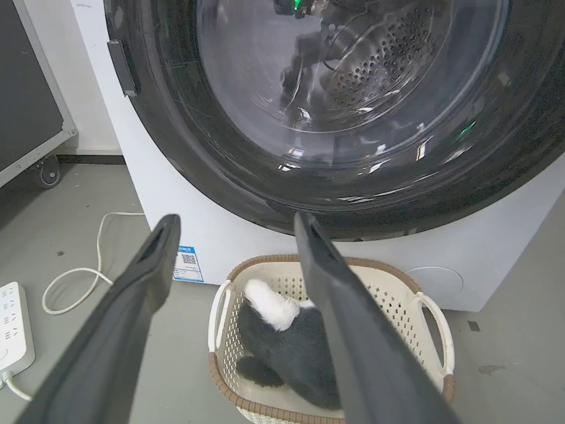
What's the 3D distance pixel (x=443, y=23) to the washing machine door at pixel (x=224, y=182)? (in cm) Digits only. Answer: 30.7
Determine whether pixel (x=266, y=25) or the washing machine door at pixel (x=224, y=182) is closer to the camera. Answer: pixel (x=266, y=25)
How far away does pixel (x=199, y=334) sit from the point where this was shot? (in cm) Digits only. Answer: 54.9
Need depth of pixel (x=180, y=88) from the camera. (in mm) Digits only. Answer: 331
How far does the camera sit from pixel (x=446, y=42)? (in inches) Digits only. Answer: 12.8
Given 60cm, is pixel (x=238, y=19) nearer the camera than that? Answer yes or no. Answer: yes
